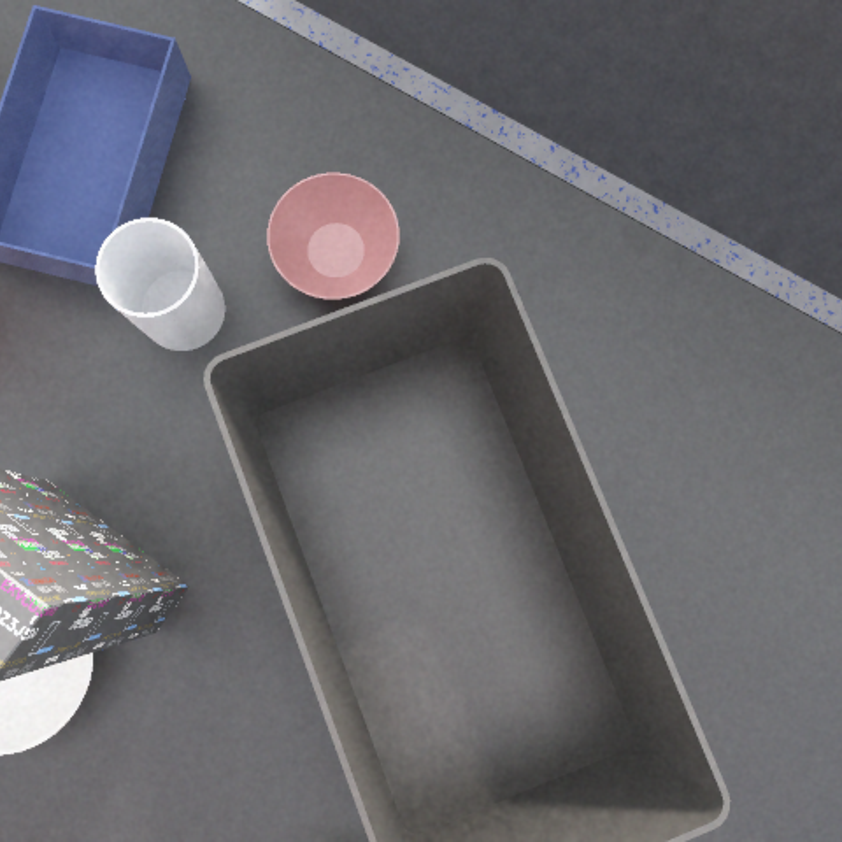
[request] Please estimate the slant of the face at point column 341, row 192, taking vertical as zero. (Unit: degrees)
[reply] 37
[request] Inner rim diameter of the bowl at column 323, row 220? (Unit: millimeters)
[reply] 84
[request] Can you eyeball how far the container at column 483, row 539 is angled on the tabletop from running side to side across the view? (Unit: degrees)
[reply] 69
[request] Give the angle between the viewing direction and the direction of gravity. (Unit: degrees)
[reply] 9
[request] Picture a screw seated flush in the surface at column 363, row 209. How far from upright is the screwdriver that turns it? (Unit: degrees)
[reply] 49
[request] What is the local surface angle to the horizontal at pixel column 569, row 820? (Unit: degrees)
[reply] 90
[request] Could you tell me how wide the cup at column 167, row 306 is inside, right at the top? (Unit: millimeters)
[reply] 56
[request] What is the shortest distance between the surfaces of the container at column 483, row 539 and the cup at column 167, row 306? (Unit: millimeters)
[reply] 59
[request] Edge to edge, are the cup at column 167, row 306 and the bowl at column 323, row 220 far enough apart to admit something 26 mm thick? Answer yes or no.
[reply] Yes.
